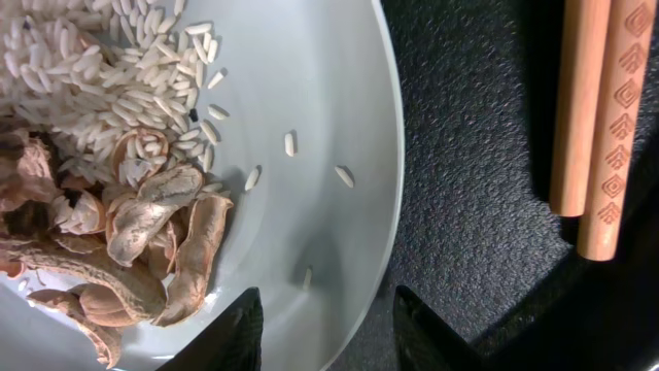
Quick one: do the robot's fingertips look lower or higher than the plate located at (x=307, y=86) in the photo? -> lower
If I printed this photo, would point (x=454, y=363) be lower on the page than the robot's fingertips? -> yes
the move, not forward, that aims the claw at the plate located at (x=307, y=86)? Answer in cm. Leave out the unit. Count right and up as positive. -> (-0.5, 5.7)
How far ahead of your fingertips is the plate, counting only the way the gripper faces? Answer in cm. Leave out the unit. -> 2.0
